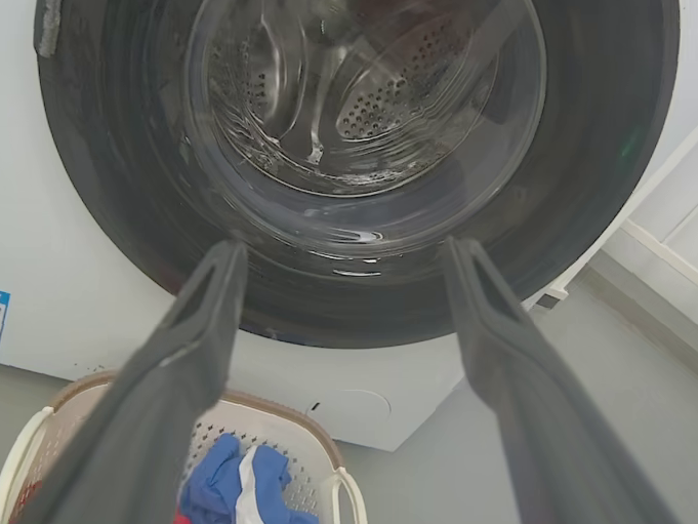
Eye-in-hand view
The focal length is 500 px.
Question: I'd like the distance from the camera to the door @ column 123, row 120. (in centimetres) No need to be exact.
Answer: 39

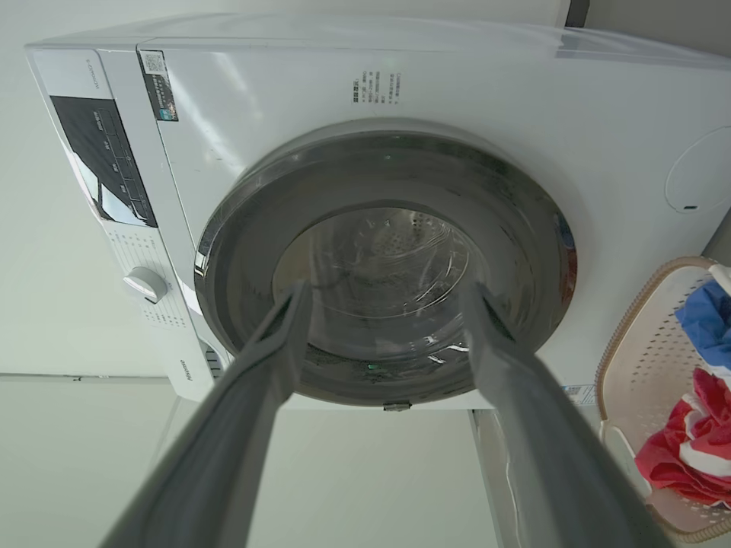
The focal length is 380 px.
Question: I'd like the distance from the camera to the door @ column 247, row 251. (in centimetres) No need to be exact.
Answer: 45

